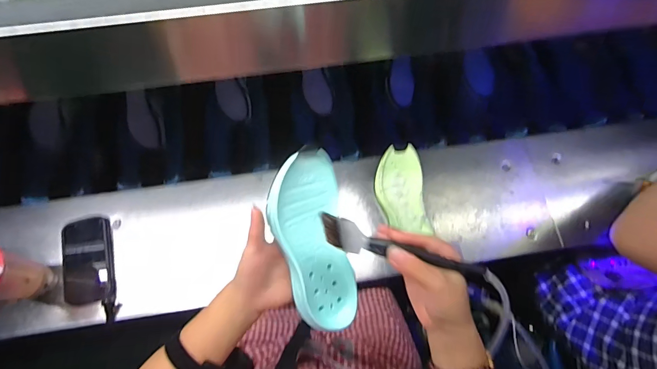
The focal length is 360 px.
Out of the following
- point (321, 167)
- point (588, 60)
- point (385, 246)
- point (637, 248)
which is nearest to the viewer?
point (385, 246)

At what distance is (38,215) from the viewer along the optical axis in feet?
2.366

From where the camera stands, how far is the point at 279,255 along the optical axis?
407mm

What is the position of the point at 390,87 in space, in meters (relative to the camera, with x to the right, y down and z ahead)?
(0.142, -0.223, 0.836)

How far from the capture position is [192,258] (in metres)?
0.711

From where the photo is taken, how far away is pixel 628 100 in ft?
2.661

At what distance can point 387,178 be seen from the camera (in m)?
0.698

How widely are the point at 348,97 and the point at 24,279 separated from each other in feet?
2.292

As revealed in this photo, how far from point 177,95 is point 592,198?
915 mm

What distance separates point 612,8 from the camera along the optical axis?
74.5 cm

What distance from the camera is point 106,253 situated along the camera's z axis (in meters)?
0.674

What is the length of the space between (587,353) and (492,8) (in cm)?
73.1

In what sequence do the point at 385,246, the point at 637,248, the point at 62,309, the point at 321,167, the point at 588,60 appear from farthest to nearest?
1. the point at 588,60
2. the point at 62,309
3. the point at 637,248
4. the point at 321,167
5. the point at 385,246

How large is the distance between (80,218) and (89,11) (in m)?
0.474

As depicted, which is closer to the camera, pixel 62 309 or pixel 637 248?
pixel 637 248

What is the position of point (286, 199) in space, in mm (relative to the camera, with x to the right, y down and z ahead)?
(-46, 17, 395)

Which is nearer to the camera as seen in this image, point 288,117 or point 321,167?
point 321,167

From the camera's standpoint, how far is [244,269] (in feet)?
1.286

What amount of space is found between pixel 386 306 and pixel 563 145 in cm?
53.7

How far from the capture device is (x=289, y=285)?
1.368 ft

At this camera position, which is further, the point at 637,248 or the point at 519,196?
the point at 519,196

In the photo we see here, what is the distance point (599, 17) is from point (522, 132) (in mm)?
272

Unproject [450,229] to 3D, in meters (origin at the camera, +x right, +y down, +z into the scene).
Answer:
(0.233, 0.086, 0.693)
